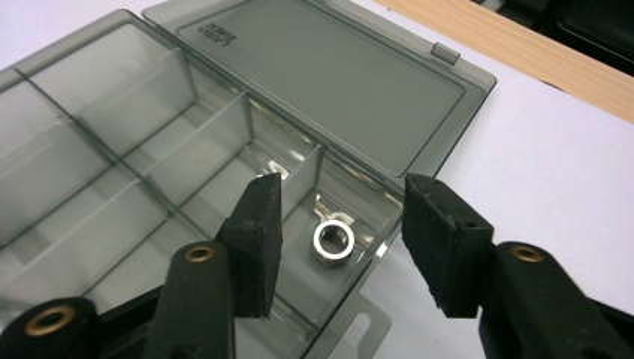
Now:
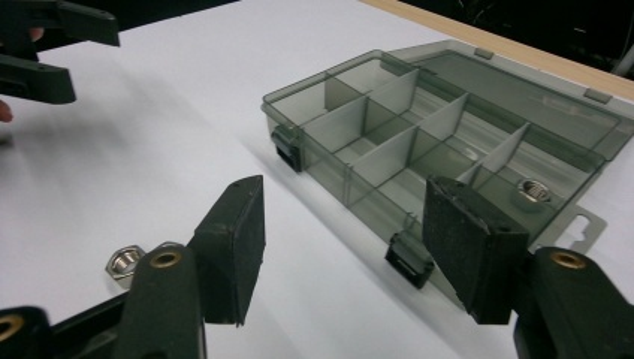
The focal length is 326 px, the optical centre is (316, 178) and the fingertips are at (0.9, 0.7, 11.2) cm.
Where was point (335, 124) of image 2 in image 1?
[32, 172]
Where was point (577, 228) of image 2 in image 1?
[355, 338]
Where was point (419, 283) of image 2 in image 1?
out of view
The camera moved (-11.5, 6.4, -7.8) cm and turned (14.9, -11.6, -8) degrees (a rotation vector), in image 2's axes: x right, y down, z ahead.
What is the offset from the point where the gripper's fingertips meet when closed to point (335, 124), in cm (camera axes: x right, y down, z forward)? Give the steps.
In image 1: (32, 172)
Lens distortion: small
Without the rotation = (32, 172) rotated by (-14.9, 11.6, 8) degrees = (127, 222)
Parallax in x = 127 − 335 = -208 px
Pixels from centre = 127 − 316 = -189 px
Depth = (focal length × move right − pixels from centre × move ahead) / parallax = (326 × (-11.5) − (-189) × (-7.8)) / (-208) = (-3749 − 1474.2) / (-208) = -5223.2 / (-208) = 25.1 cm
Right of the camera = (x − centre x) × depth / focal length = (335 − 316) × 25.1 / 326 = 1.5 cm
Down from the camera = (y − centre y) × depth / focal length = (124 − 178) × 25.1 / 326 = -4.2 cm
Offset = (right, down, depth) − fingertips = (1.5, -4.2, 25.1) − (0.9, 0.7, 11.2) = (0.6, -4.9, 13.9) cm
Would closing now pinch that exact spot? no
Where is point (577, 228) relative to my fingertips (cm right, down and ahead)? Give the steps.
In image 1: (355, 338)
Lens distortion: small
Without the rotation = (355, 338) rotated by (-14.9, 11.6, 8) degrees = (404, 483)
Parallax in y = 483 − 228 = 255 px
Pixels from centre = 483 − 178 = 305 px
Depth = (focal length × move down − pixels from centre × move ahead) / parallax = (326 × 6.4 − 305 × (-7.8)) / 255 = (2086.4 − (-2379)) / 255 = 4465.4 / 255 = 17.5 cm
Right of the camera ≈ 14.2 cm
Down from the camera ≈ 2.7 cm
Offset = (right, down, depth) − fingertips = (14.2, 2.7, 17.5) − (0.9, 0.7, 11.2) = (13.3, 2.0, 6.3) cm
Would closing now pinch that exact spot? no
